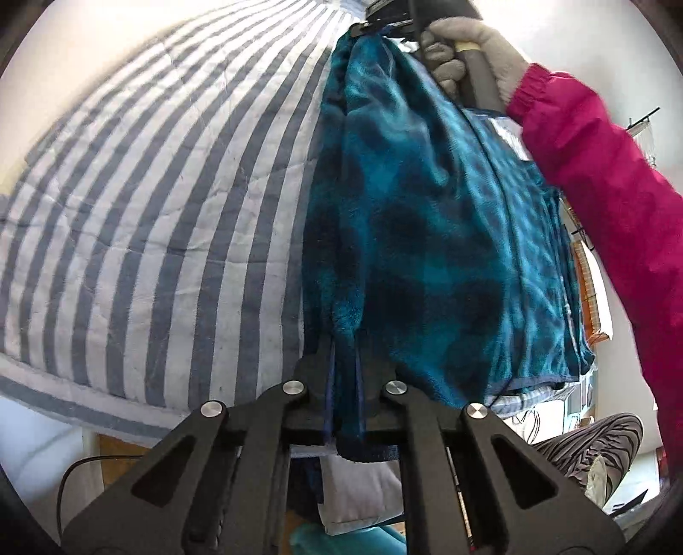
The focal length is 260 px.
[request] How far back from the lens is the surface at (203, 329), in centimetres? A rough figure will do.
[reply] approx. 10 cm
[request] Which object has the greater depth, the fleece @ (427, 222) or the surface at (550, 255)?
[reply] the surface at (550, 255)
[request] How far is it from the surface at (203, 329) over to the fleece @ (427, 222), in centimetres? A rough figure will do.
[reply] approx. 15 cm
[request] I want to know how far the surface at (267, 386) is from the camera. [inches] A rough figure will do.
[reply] approx. 4 in
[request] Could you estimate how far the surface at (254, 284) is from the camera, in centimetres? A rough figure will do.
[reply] approx. 12 cm
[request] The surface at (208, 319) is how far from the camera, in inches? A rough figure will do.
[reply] approx. 4 in
